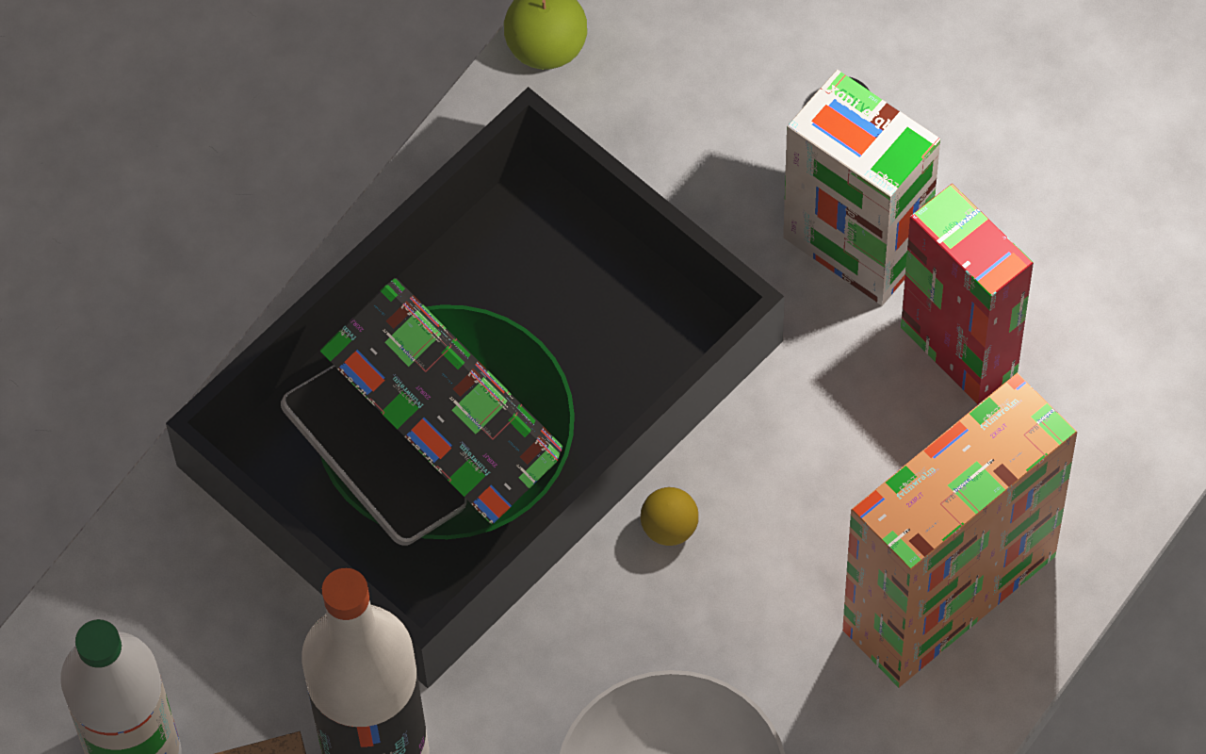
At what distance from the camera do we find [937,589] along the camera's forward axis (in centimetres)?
306.4

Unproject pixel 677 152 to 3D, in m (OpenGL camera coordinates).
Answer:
(0.057, 0.172, -3.374)

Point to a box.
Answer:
(965,293)

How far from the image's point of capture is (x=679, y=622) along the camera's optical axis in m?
3.205

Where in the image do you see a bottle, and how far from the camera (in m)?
(117, 694), 3.007 m

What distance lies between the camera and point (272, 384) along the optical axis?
327.8 cm

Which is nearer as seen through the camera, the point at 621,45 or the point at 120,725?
the point at 120,725

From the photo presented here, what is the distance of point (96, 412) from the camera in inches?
168.87

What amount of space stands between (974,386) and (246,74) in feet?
4.547

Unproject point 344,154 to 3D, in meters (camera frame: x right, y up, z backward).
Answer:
(-0.258, 0.222, -4.407)

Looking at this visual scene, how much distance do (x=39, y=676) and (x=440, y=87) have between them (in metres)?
1.362

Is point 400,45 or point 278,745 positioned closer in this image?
point 278,745

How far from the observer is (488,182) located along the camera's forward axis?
3347mm

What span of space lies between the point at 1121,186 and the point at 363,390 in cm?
62.8

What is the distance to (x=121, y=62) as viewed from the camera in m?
4.459

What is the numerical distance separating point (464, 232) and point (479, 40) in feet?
3.737

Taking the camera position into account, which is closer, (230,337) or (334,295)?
(334,295)

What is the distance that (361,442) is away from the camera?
3197 mm

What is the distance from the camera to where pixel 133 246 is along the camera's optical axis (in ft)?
14.328
